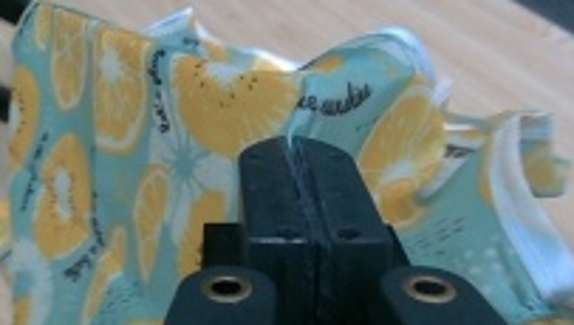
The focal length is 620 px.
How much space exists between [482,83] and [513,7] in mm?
113

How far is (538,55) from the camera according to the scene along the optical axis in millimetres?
496

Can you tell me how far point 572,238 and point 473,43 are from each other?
0.188 meters

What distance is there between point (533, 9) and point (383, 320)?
5.301 feet

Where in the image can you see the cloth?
(233,162)

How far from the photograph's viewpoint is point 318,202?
9.1cm

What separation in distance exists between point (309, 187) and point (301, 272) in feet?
0.062

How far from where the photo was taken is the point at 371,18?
0.517m

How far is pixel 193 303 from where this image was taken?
0.068 m

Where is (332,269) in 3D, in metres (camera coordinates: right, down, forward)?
(0.006, 0.014, 0.080)

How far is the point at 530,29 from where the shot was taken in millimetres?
518

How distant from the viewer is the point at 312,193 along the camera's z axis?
94 mm

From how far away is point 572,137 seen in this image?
0.437 meters

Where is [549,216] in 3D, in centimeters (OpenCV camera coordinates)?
(16.0, 3.3, 39.0)

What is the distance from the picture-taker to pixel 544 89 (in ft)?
1.543
